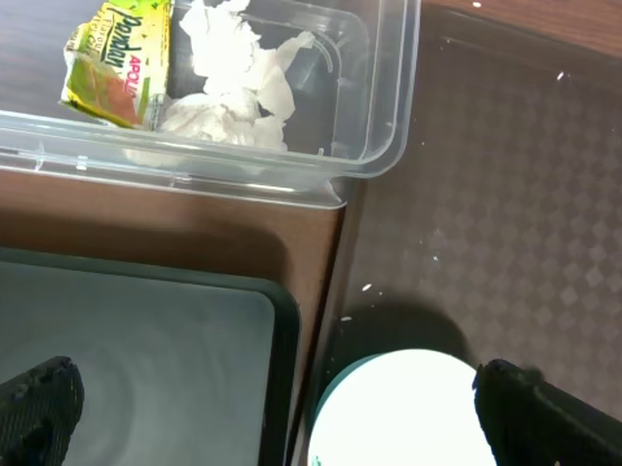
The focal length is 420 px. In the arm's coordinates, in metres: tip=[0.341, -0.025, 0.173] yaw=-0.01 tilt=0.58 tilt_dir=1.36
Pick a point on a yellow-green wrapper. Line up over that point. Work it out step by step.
Yellow-green wrapper: at (117, 44)
Going straight down, the gripper lands at: (239, 317)
Error right in the image ≈ -0.080 m
Error up in the image ≈ 0.166 m
Image right, in the arm's axes = (cos(yaw), sin(yaw)) = (cos(-0.01), sin(-0.01)) = (1.000, -0.010)
Image up, in the arm's axes = (-sin(yaw), cos(yaw)) = (0.010, 1.000)
Move = error right × image right + error up × image up = -0.080 × (1.000, -0.010) + 0.166 × (0.010, 1.000) = (-0.078, 0.167) m
Target = tip + move = (0.341, -0.025) + (-0.078, 0.167) = (0.263, 0.142) m
Length of the move = √((-0.078)² + 0.167²) = 0.184 m
Already lined up (within 0.02 m)? 0.184 ≥ 0.02, so no
